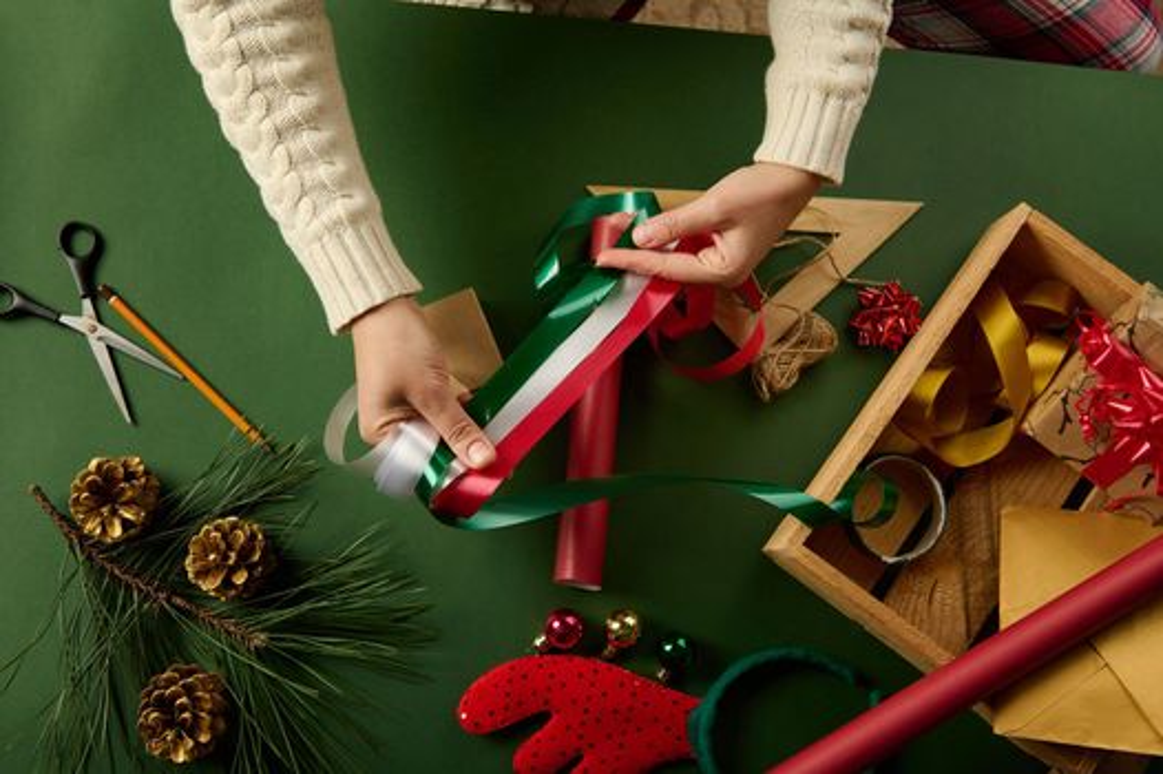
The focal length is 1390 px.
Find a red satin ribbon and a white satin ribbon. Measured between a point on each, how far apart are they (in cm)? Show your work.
Red satin ribbon: pixel (600, 361), depth ≈ 97.8 cm
White satin ribbon: pixel (423, 436), depth ≈ 94.6 cm
Offset in the image plane ≈ 13.2 cm
Depth offset = 97.8 - 94.6 = 3.2 cm
Straight-line distance = √(offset in the image plane² + depth offset²) = √(13.2² + 3.2²) = 13.6 cm
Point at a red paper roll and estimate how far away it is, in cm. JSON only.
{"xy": [589, 454], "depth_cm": 104.6}
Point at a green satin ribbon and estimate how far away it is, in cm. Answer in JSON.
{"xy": [549, 337], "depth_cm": 98.4}
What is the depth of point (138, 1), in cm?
105.7
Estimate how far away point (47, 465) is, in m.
1.033
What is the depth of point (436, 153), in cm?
107.2
